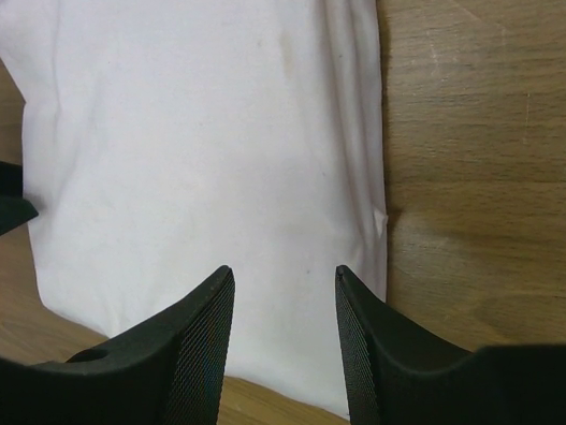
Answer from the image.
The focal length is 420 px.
Report the depth value at the spot at pixel (x=320, y=223).
(a) 295 mm
(b) 105 mm
(c) 62 mm
(d) 176 mm

(d)

Report the depth value at the spot at pixel (x=192, y=208).
(a) 120 mm
(b) 210 mm

(b)

Report the depth value at the spot at pixel (x=401, y=177).
(a) 550 mm
(b) 174 mm
(c) 309 mm

(b)

Report the depth value at the spot at pixel (x=209, y=385).
(a) 75 mm
(b) 161 mm
(c) 52 mm
(d) 110 mm

(d)

Report the depth value at the spot at pixel (x=498, y=360).
(a) 16 mm
(b) 34 mm

(b)

Report the depth value at the spot at pixel (x=45, y=253).
(a) 529 mm
(b) 154 mm
(c) 285 mm
(d) 981 mm

(c)

How far is the spot at pixel (x=547, y=269) to the spot at pixel (x=209, y=385)?
(a) 127 mm
(b) 64 mm
(c) 249 mm

(a)

